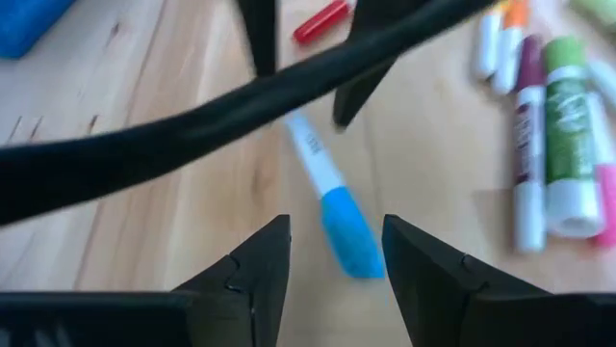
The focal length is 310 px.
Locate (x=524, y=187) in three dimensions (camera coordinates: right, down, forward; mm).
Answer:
(93, 5, 134)

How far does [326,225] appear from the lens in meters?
0.126

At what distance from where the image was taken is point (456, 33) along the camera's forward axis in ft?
0.650

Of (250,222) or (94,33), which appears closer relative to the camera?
(250,222)

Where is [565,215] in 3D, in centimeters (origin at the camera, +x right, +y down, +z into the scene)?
(10.0, 1.5, 12.1)

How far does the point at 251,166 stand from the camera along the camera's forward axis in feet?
0.475

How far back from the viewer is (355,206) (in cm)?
12.7

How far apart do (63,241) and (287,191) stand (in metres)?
0.093

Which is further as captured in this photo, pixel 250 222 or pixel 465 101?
pixel 465 101

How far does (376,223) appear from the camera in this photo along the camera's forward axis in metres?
0.133

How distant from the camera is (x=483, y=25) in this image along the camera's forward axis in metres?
0.192

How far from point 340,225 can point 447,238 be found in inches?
1.85

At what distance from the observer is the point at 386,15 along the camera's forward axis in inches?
3.88

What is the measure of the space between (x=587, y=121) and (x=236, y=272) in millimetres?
169

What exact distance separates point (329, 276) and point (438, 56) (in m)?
0.146

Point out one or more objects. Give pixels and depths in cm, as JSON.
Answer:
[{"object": "blue-capped white marker", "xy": [332, 206], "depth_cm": 12.5}]

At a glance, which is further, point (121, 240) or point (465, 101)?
point (465, 101)

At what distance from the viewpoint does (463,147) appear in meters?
0.153
